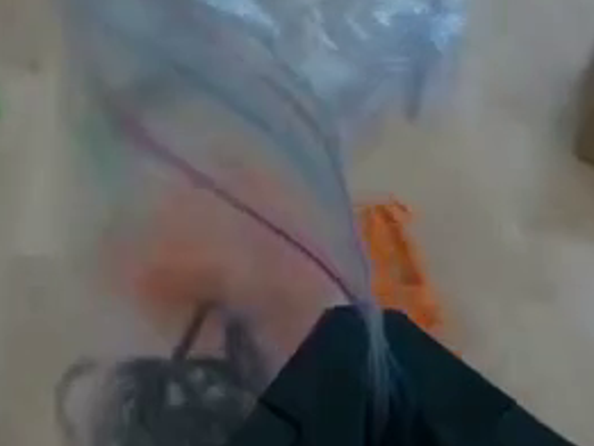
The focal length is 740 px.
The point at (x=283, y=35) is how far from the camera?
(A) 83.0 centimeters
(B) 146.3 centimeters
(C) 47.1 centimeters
(C) 47.1 centimeters
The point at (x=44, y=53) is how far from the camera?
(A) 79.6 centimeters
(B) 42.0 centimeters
(B) 42.0 centimeters
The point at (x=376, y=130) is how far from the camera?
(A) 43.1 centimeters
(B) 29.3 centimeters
(A) 43.1 centimeters
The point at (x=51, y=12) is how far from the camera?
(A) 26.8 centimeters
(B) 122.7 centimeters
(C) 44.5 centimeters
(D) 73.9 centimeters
(C) 44.5 centimeters
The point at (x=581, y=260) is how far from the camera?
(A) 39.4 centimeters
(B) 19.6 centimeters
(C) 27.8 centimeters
(A) 39.4 centimeters
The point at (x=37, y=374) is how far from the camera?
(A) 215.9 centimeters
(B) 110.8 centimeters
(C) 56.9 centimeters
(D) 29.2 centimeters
(D) 29.2 centimeters
